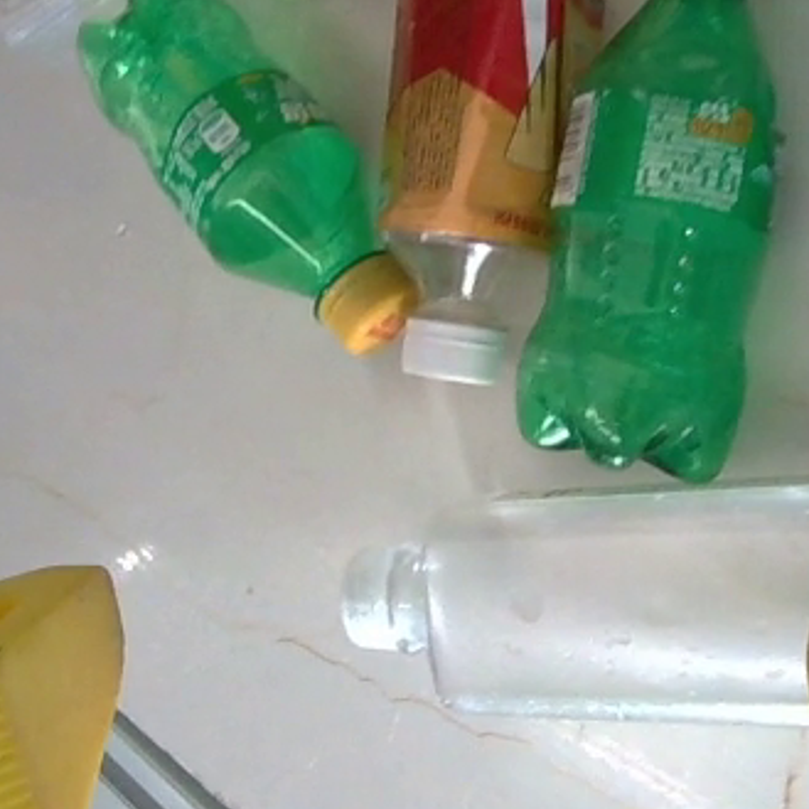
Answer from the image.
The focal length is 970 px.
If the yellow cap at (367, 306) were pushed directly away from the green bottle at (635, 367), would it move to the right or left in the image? left
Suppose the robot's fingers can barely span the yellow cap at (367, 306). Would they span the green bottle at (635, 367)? no
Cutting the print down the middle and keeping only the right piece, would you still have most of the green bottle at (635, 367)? yes
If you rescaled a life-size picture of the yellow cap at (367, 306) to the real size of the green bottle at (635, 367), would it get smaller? no
